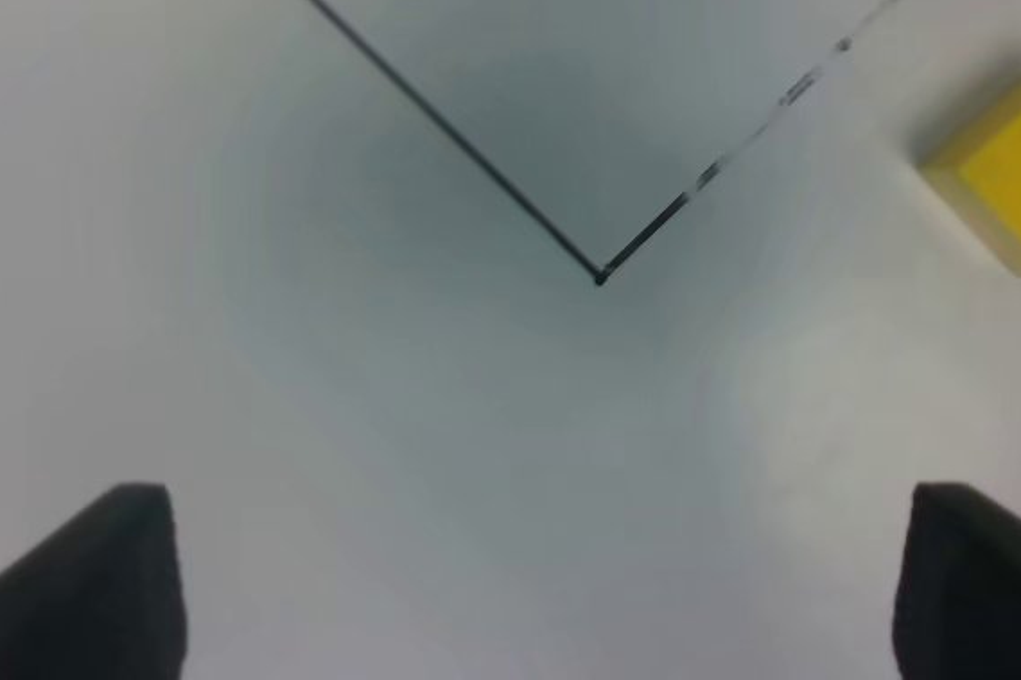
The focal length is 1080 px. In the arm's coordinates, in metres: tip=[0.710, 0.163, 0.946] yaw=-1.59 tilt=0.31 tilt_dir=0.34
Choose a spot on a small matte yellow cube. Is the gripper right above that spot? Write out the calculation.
Small matte yellow cube: pixel (1009, 173)
Where the gripper would land: (605, 277)
Error right in the picture ~ 0.101 m
Error up in the picture ~ 0.032 m
Picture right, in the arm's axes = (cos(yaw), sin(yaw)) = (cos(-1.59), sin(-1.59)) = (-0.019, -1.000)
Picture up, in the arm's axes = (-sin(yaw), cos(yaw)) = (1.000, -0.019)
Move = error right * picture right + error up * picture up = 0.101 * (-0.019, -1.000) + 0.032 * (1.000, -0.019) = (0.030, -0.102) m
Target = tip + move = (0.710, 0.163) + (0.030, -0.102) = (0.740, 0.061) m
Length of the move = sqrt(0.030**2 + (-0.102)**2) = 0.106 m
Lined up (within 0.02 m)? 0.106 >= 0.02, so no
